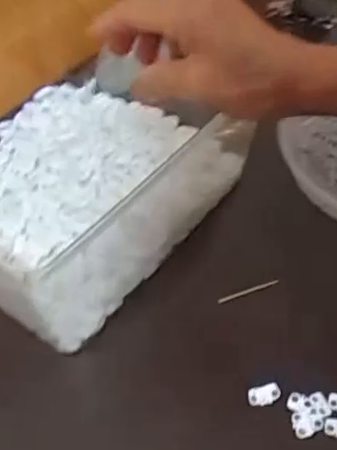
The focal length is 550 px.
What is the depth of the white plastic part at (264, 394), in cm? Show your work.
Edge pixels: (247, 400), (281, 390)
Real size ≈ 2.7 cm
Size in pixels = √((281 - 247)² + (400 - 390)²) = 35 px
Distance = focal length · real size / size in pixels = 550 · 2.7 / 35 = 42.4 cm
